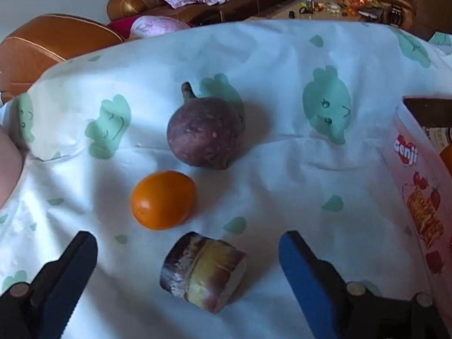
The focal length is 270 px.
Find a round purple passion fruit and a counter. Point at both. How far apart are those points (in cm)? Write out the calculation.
Round purple passion fruit: pixel (206, 131), depth ≈ 16.3 cm
Counter: pixel (304, 197), depth ≈ 15.6 cm
Gap across the image ≈ 7.4 cm
Depth gap = 16.3 - 15.6 = 0.7 cm
Distance = √(gap across the image² + depth gap²) = √(7.4² + 0.7²) = 7.4 cm
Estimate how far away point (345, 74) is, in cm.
18.6
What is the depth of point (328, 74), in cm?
19.0
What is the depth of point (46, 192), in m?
0.193
